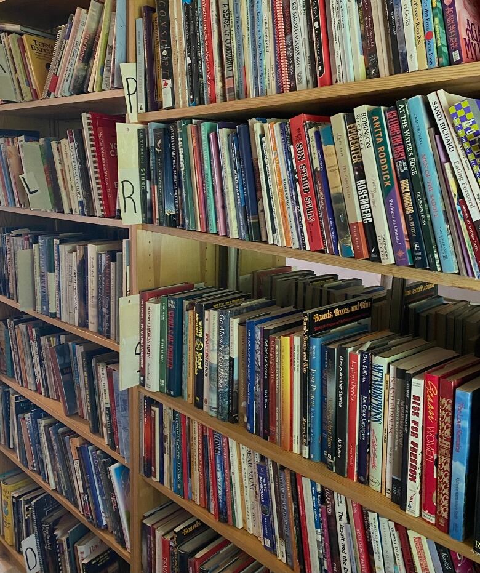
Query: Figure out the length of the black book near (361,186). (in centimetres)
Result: The true length of the black book near (361,186), not its pixel size, is 23.0 cm.
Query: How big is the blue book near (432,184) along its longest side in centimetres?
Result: The physical length of the blue book near (432,184) comes to roughly 25.6 cm.
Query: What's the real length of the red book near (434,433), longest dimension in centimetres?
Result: The longest visible dimension of the red book near (434,433) is 23.3 cm.
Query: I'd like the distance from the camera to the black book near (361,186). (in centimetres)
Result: Seen from the camera, the black book near (361,186) lies at a depth of 119.8 cm.
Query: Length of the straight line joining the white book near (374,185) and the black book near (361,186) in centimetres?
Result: The 3D distance between the white book near (374,185) and the black book near (361,186) comes to 2.7 cm.
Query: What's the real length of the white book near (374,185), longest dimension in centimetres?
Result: The maximum extent of the white book near (374,185) is roughly 24.3 cm.
